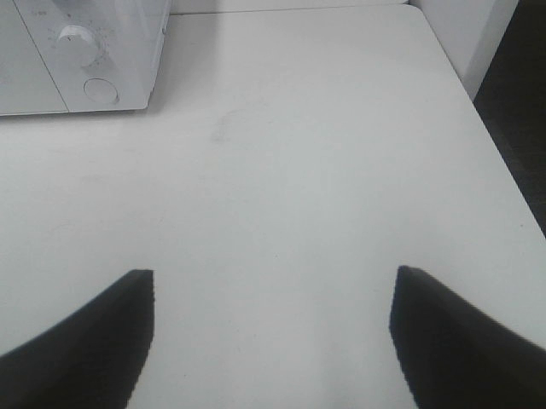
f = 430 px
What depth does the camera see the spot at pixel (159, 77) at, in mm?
571 mm
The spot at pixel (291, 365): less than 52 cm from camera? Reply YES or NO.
YES
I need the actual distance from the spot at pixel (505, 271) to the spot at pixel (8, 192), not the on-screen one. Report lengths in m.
0.49 m
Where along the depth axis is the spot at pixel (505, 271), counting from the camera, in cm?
38 cm
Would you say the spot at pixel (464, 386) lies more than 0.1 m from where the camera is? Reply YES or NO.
NO
